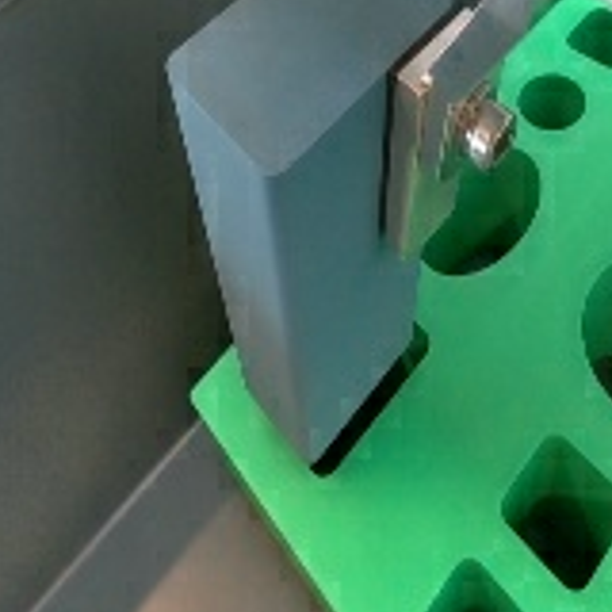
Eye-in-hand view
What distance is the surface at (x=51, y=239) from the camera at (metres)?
0.212 metres
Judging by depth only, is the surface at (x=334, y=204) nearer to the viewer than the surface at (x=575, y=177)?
yes
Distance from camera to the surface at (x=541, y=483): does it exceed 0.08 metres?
yes
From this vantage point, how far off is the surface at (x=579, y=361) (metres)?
0.186 metres
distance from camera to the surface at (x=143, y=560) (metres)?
0.242 metres
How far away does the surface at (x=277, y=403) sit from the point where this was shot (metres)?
0.169 metres
